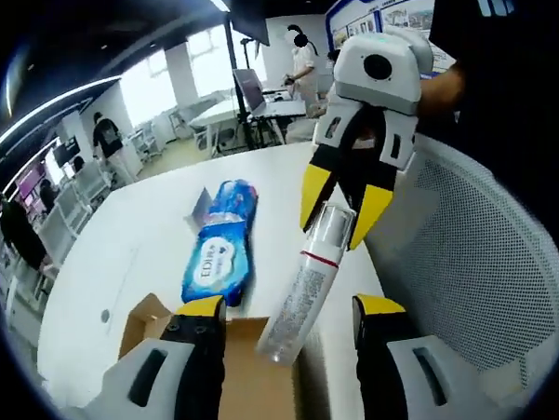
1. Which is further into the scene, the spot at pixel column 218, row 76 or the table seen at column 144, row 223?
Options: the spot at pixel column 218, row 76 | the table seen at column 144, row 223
the spot at pixel column 218, row 76
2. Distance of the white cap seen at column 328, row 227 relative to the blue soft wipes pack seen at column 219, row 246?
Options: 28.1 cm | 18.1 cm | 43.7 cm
28.1 cm
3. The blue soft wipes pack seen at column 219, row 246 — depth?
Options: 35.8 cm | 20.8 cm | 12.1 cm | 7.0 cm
35.8 cm
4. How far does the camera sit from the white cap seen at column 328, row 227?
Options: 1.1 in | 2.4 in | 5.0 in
5.0 in
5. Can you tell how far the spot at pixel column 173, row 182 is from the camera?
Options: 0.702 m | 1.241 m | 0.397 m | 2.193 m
0.702 m
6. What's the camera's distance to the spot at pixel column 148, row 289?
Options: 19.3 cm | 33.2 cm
33.2 cm
